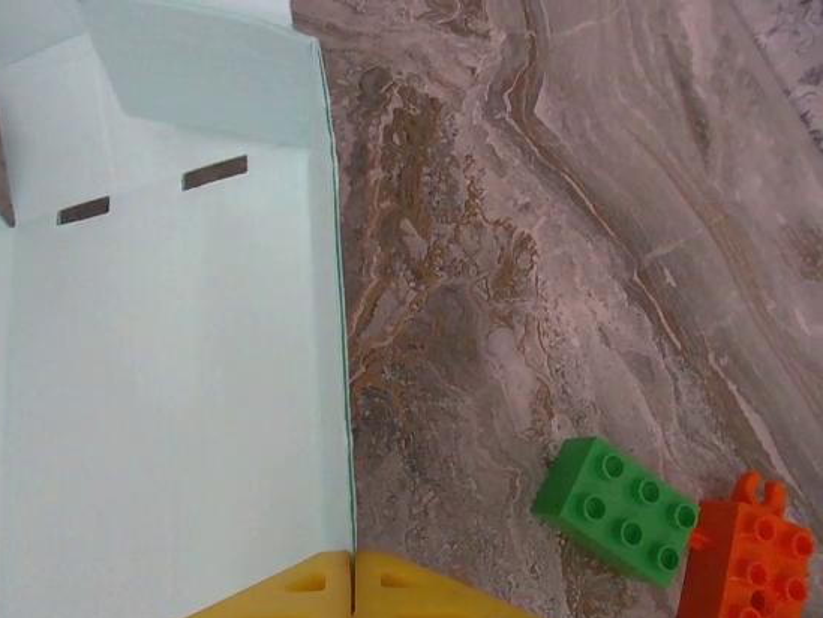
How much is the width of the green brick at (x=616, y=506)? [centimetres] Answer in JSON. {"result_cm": 3.4}
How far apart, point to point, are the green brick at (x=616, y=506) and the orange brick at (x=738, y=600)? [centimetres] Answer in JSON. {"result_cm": 5.8}
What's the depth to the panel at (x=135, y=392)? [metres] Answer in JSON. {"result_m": 0.152}
